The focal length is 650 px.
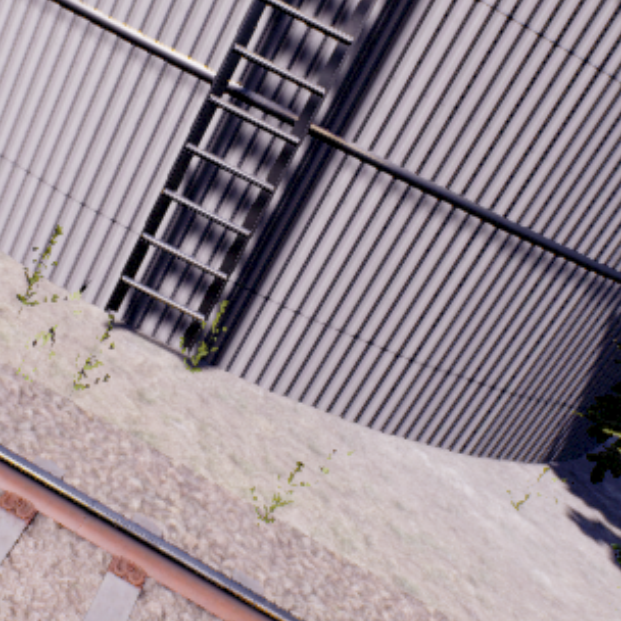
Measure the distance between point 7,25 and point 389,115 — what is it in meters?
4.12

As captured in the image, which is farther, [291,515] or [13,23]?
[13,23]

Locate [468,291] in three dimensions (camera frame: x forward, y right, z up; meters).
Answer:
(7.55, 1.67, 0.27)

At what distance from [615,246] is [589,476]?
4122mm

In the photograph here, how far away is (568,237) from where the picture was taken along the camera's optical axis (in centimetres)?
768

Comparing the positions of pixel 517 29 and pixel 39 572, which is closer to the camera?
pixel 39 572

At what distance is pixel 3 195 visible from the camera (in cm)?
674

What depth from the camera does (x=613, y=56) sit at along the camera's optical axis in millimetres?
6674

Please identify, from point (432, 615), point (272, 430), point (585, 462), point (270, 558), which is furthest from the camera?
point (585, 462)

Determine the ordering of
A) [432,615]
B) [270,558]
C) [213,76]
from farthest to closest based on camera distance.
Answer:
1. [213,76]
2. [432,615]
3. [270,558]

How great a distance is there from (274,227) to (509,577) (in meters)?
3.99

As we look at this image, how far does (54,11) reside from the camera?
6119 millimetres

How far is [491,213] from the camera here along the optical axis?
7141 millimetres

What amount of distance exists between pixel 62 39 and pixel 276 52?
2.26m

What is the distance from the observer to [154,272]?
6.87 metres

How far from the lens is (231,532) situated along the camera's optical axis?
5011mm

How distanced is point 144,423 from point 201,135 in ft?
8.93

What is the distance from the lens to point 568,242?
7712mm

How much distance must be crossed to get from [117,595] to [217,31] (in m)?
4.86

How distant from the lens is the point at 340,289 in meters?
7.15

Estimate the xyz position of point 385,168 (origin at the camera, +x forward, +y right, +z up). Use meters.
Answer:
(6.61, 0.71, 1.46)

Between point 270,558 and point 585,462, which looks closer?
point 270,558

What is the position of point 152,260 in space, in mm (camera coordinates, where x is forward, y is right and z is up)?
(6825, -1720, 558)
